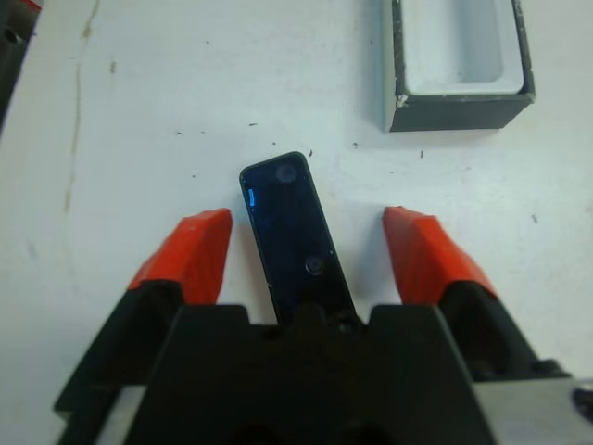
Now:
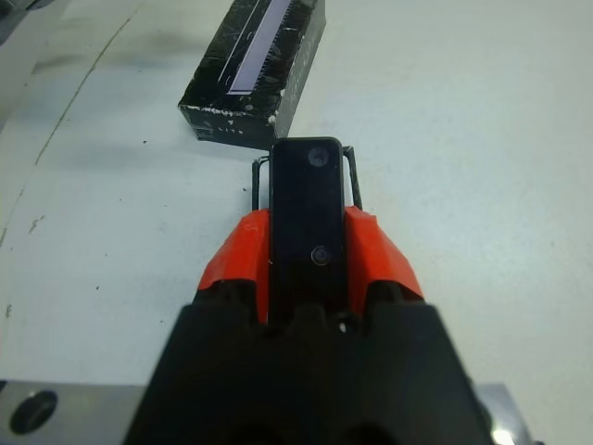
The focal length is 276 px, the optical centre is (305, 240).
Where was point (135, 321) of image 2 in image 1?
[250, 71]
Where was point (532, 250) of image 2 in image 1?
out of view
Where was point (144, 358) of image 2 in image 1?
[263, 103]
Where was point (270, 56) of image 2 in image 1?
out of view
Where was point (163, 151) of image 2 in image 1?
out of view
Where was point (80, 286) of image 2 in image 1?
[187, 42]
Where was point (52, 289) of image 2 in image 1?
[158, 45]
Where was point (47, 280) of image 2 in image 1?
[151, 37]
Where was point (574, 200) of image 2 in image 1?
out of view
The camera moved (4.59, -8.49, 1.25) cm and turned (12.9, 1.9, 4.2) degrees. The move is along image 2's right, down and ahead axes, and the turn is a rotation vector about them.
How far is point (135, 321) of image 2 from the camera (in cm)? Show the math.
In image 1: (250, 71)
Lens distortion: small
Without the rotation = (250, 71) rotated by (-12.9, -1.9, -4.2) degrees = (237, 151)
Shift in y = 151 − 321 = -170 px
Pixels from centre = 151 − 240 = -89 px
Depth = (focal length × move down − pixels from centre × move ahead) ÷ shift = (276 × (-8.49) − (-89) × 1.25) ÷ (-170) = (-2343.24 − (-111.25)) ÷ (-170) = -2231.99 ÷ (-170) = 13.1 cm
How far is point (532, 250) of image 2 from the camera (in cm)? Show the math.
In image 1: out of view, so can't triangulate
Depth ≈ 12.7 cm
